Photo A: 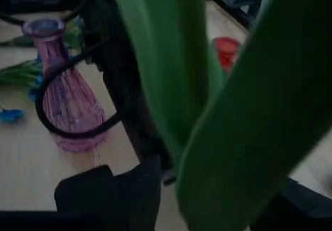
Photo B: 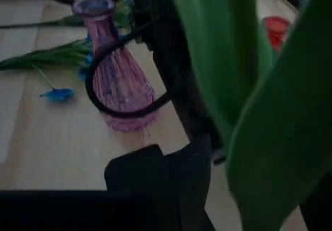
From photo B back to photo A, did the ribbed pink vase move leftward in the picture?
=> Yes
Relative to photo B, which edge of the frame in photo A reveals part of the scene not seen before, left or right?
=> Right
